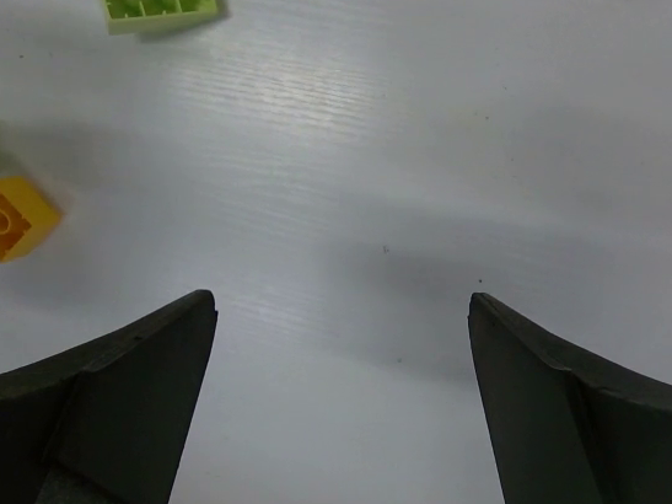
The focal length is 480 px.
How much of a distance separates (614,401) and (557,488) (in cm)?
2.6

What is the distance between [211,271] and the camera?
26.3 cm

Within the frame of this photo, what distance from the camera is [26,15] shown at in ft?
0.80

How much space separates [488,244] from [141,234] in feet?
0.60

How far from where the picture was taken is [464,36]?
0.699 feet

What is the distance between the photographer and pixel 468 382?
0.26 meters

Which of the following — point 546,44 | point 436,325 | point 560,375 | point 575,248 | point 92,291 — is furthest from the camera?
point 92,291

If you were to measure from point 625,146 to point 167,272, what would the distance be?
0.24 m

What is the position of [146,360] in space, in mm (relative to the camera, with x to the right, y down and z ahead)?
(-40, 23, 105)

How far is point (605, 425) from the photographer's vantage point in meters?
0.07

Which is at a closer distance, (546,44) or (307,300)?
(546,44)

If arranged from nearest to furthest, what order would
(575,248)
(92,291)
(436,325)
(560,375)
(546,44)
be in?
(560,375) < (546,44) < (575,248) < (436,325) < (92,291)

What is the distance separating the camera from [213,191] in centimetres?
25.1

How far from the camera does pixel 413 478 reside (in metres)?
0.28

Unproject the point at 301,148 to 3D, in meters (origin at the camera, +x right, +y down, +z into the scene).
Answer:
(-0.017, -0.051, 0.238)

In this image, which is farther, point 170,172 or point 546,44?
point 170,172

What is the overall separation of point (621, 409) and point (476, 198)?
179 mm

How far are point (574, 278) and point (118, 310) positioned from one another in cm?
24.6

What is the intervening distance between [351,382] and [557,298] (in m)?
0.12

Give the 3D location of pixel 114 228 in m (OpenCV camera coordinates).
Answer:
(-0.119, -0.013, 0.265)

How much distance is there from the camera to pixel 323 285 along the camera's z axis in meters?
0.26

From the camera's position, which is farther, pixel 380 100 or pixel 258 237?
pixel 258 237

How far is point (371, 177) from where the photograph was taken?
0.776 feet
